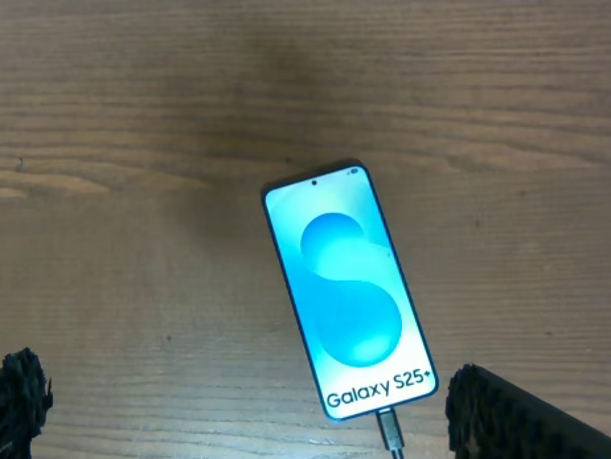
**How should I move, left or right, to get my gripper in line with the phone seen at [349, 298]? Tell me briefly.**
Right, that's it.

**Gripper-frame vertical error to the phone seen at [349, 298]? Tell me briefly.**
Move the gripper 0.086 m down.

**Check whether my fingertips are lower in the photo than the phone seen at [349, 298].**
Yes.

